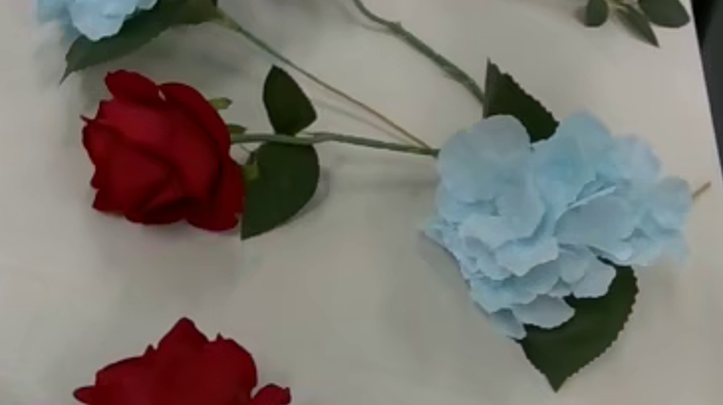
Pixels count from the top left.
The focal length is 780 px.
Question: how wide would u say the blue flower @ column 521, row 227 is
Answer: Something like 135 millimeters.

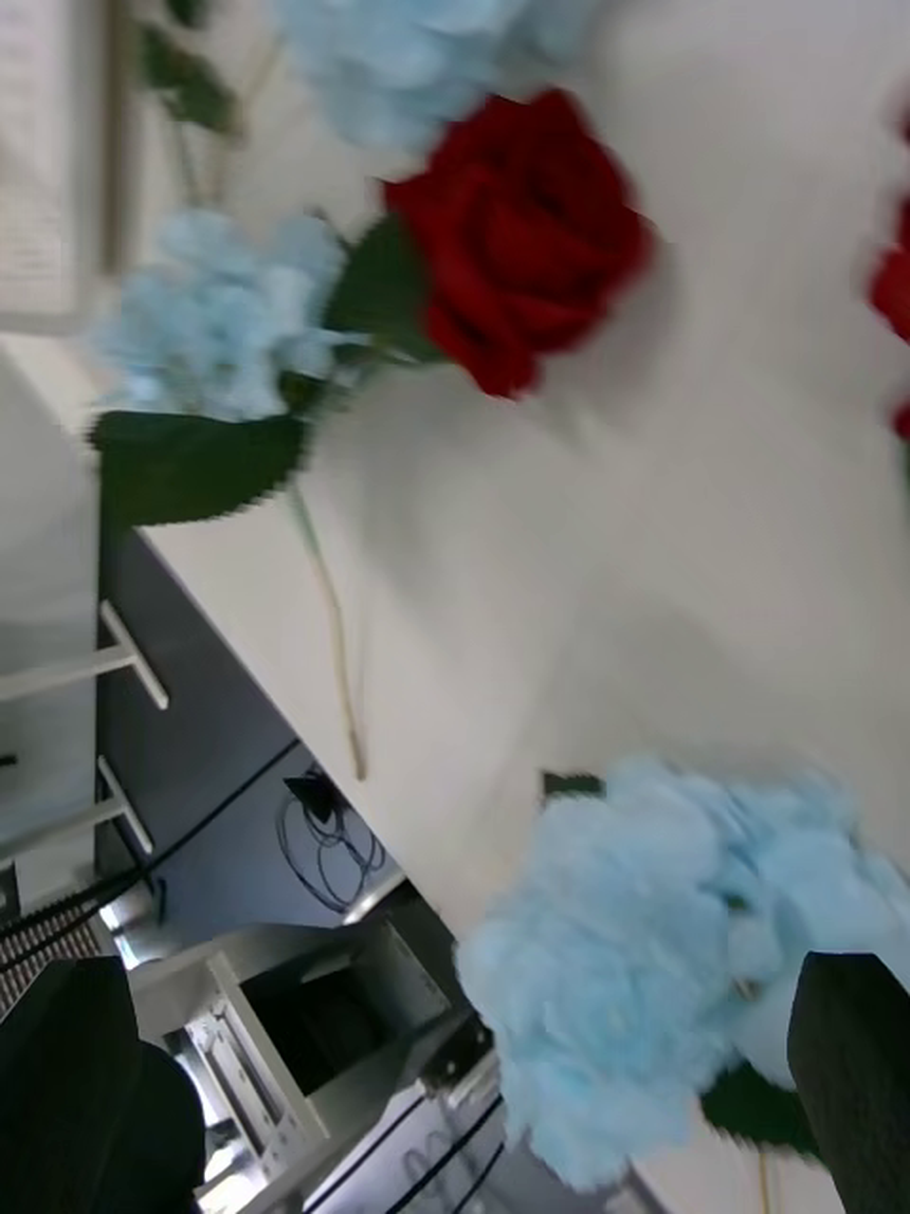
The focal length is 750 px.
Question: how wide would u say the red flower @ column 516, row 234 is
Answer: Something like 75 millimeters.

